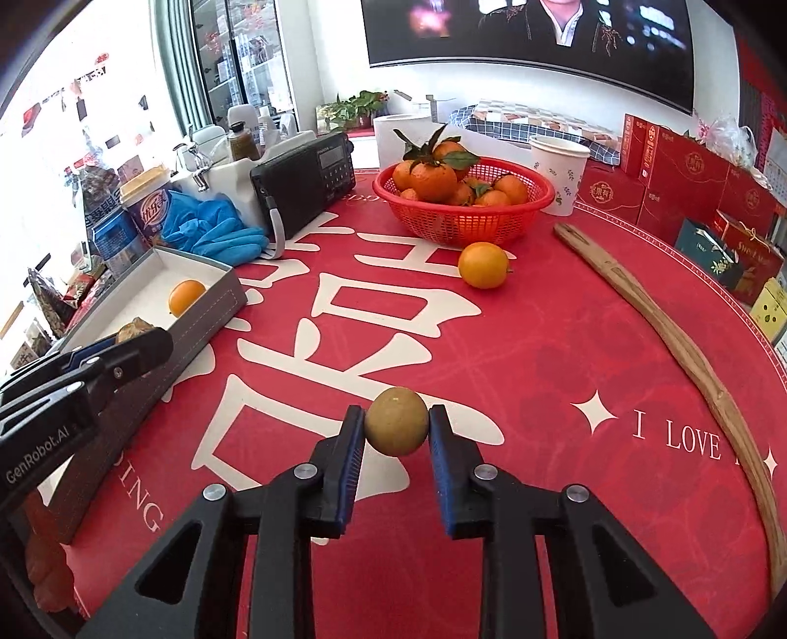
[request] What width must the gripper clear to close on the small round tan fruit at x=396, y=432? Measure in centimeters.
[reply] 2.4 cm.
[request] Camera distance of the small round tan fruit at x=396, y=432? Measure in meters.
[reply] 0.107 m.
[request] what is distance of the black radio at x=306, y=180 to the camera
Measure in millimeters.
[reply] 291 mm.
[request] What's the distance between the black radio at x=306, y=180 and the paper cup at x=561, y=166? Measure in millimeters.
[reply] 274 mm.
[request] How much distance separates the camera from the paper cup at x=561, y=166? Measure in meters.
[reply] 0.245 m.
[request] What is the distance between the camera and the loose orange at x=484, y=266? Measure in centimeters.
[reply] 19.3 cm.
